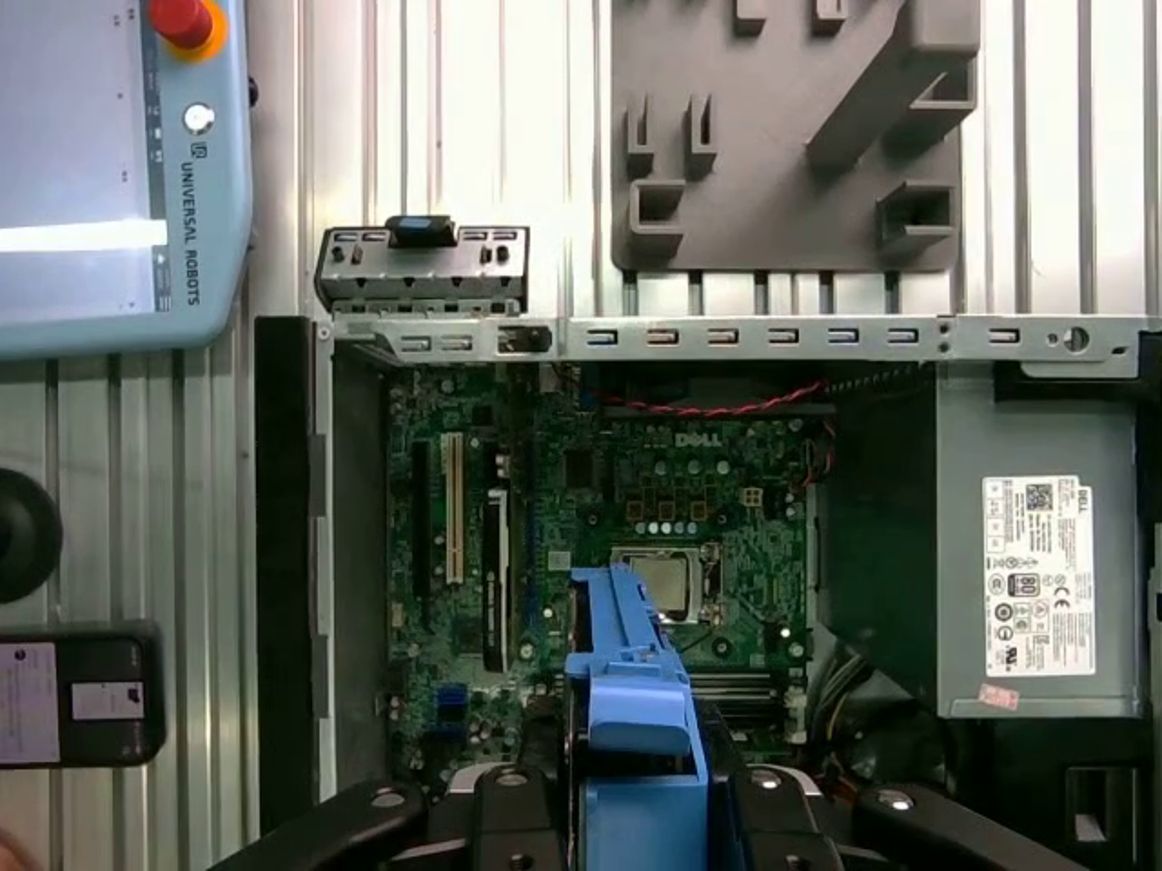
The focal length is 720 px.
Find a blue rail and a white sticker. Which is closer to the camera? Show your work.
Blue rail: pixel (630, 683), depth ≈ 12.8 cm
White sticker: pixel (1035, 565), depth ≈ 27.5 cm
Compare the depths: 12.8 < 27.5
Answer: blue rail
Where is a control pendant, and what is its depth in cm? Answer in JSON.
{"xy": [109, 164], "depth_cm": 39.9}
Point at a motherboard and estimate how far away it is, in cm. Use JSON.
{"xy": [618, 492], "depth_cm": 41.6}
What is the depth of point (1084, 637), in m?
0.275
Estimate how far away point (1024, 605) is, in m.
0.275
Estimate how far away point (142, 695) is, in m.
0.422
